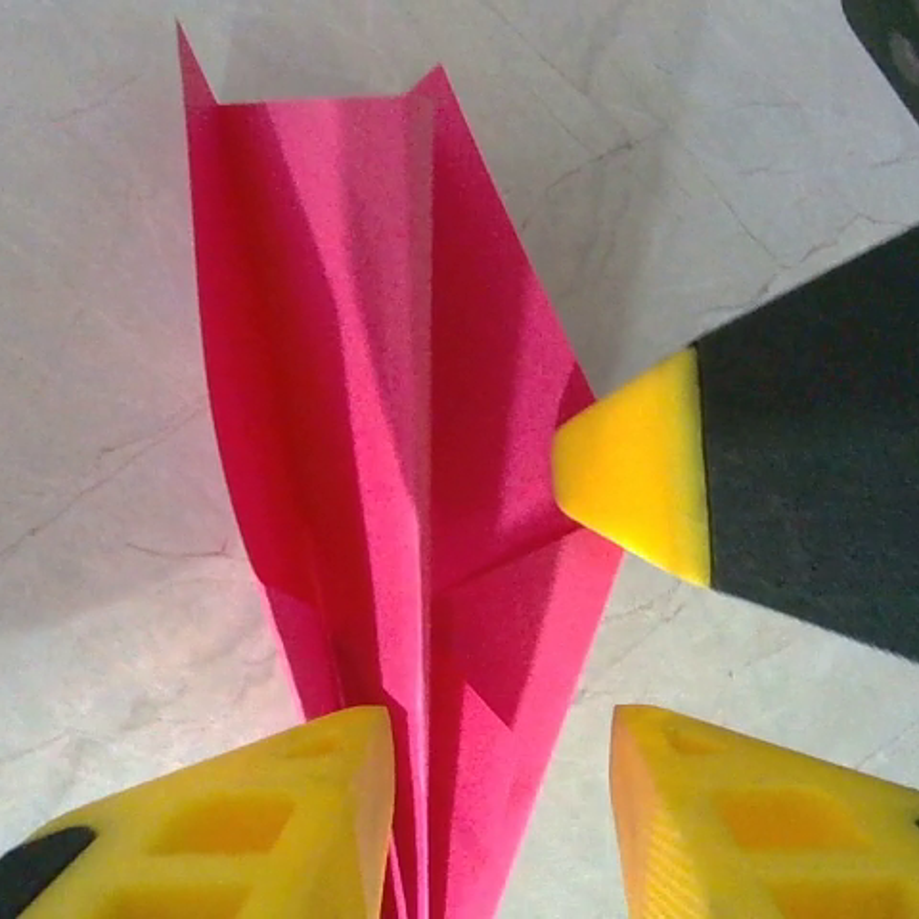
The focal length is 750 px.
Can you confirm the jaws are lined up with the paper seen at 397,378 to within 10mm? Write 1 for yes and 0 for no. 0
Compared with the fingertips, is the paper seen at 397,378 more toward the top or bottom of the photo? top
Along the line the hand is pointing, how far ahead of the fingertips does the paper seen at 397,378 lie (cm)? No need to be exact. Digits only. 7
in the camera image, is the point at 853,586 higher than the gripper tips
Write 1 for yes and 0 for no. 1
